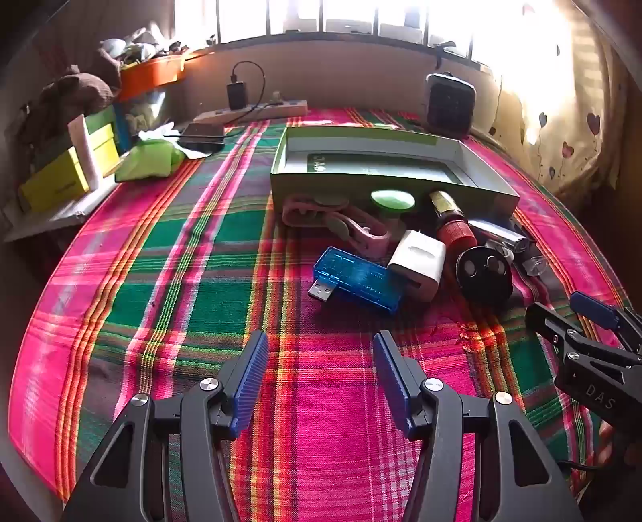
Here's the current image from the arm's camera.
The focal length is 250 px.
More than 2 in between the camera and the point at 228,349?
Yep
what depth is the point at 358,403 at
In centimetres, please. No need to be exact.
10
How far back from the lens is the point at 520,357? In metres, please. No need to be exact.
0.11
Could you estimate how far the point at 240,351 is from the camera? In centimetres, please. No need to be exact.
12
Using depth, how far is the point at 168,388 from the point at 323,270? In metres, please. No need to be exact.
0.11
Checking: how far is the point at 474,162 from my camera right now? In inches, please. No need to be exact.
10
